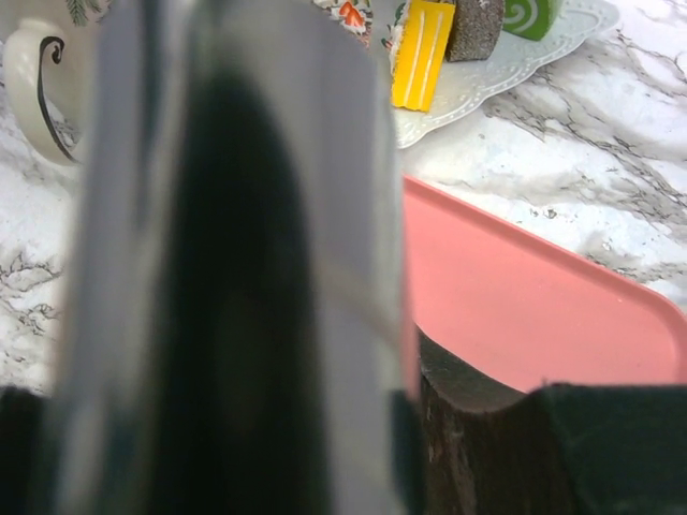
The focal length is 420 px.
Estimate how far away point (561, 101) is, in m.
0.326
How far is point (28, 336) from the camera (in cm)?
23.4
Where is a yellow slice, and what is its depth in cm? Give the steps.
Pixel: (430, 18)
Endpoints: (398, 49), (442, 59)
Size in pixels = √((442 − 398)² + (59 − 49)²) = 45 px
True size ≈ 3.2 cm
Distance from the camera = focal length × true size ÷ size in pixels = 420 × 3.2 ÷ 45 = 29.9 cm
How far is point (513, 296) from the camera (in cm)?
25.9
